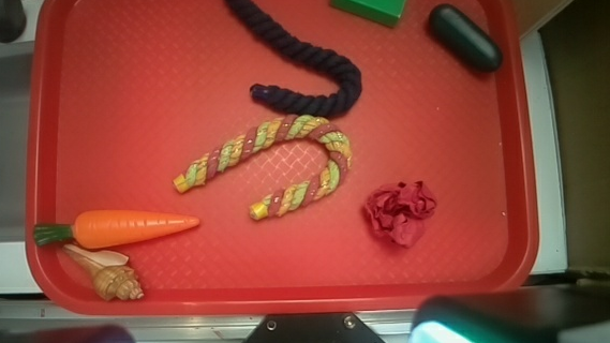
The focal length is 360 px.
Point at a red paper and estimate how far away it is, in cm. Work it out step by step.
Position in the image: (399, 214)
Edge pixels: (382, 238), (413, 183)
Size in the image = √((413 - 382)² + (238 - 183)²) = 63 px
True size ≈ 5.3 cm
Distance = focal length · true size / size in the image = 360 · 5.3 / 63 = 30.3 cm
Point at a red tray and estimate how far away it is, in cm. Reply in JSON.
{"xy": [49, 122], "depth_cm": 29.9}
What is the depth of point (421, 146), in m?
0.312
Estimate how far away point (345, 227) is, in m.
0.305
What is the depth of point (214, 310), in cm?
27.9
